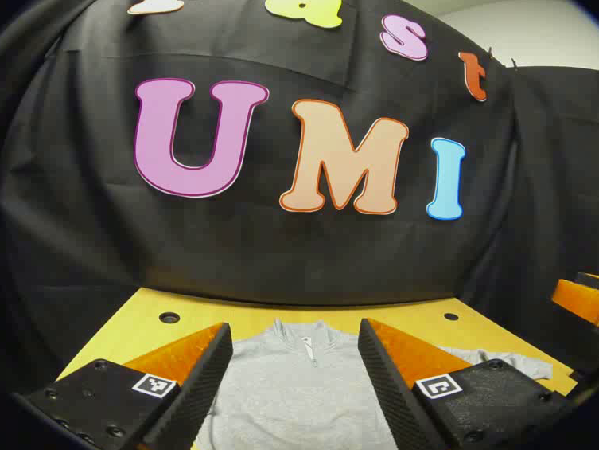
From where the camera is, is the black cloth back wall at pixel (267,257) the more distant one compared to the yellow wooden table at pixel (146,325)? Yes
